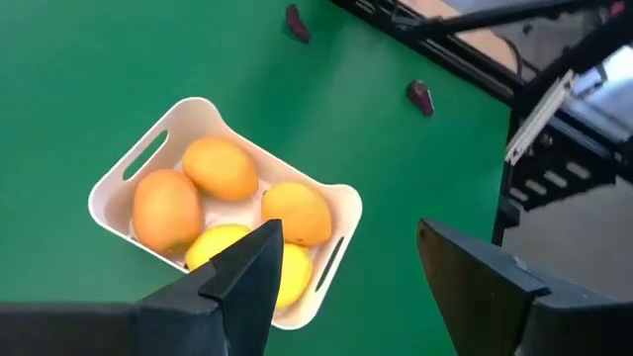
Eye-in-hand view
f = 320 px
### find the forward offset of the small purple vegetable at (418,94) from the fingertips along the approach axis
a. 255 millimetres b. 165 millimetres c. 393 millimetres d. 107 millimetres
c

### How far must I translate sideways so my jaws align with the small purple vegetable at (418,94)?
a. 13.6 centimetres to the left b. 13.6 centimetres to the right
b

